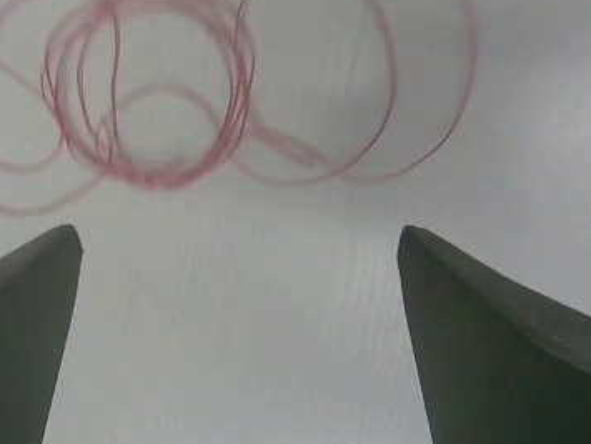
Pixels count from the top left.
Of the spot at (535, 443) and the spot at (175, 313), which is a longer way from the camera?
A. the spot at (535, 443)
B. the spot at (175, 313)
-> B
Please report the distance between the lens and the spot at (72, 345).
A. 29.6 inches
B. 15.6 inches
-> B
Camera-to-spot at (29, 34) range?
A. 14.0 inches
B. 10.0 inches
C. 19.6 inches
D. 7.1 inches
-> A
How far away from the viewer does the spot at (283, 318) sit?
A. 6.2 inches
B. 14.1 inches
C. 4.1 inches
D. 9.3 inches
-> B
